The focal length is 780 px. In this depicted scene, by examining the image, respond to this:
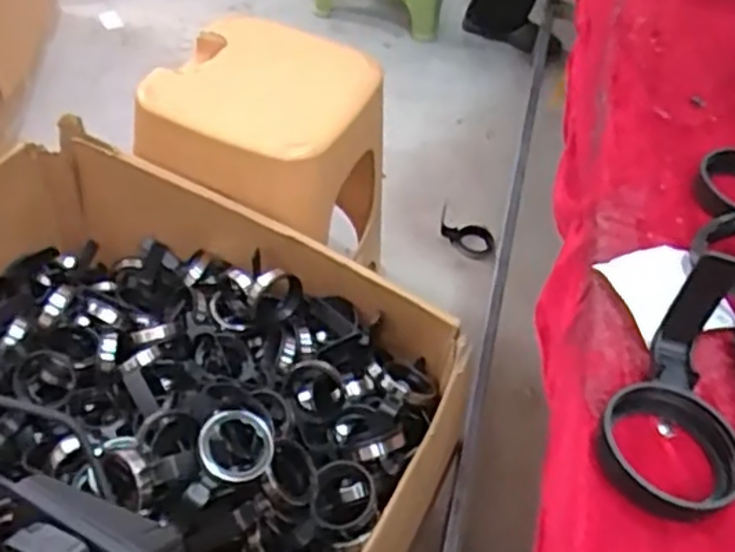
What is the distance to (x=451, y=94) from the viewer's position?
1838 millimetres

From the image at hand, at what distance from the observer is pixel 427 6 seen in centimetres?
204.8

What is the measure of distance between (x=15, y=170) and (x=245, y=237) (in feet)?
1.109

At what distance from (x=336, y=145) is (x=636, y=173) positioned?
1.641 feet

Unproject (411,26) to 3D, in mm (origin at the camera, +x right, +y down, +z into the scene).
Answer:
(112, -647, 2029)

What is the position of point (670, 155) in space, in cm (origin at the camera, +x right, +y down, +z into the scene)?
(23.2, -9.3, 61.2)

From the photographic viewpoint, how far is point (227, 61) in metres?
1.071

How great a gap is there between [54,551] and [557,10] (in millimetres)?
1779

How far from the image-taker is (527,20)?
1.972m

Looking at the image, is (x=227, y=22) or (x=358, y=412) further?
(x=227, y=22)

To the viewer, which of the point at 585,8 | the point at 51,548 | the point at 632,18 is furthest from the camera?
the point at 585,8

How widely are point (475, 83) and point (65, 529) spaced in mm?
1695

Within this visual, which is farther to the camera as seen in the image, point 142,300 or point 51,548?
point 142,300

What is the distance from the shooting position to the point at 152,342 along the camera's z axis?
0.935 meters

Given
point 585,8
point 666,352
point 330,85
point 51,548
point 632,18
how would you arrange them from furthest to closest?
point 330,85, point 585,8, point 632,18, point 666,352, point 51,548

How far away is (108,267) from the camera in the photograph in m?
1.147

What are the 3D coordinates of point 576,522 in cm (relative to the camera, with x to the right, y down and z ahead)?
(10.3, 12.1, 39.7)

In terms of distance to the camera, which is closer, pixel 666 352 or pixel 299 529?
pixel 666 352

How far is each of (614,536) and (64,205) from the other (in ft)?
3.011

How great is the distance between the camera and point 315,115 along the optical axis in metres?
1.002

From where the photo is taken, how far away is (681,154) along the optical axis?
615 millimetres

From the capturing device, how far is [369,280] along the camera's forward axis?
3.225ft

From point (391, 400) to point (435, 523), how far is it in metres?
0.207
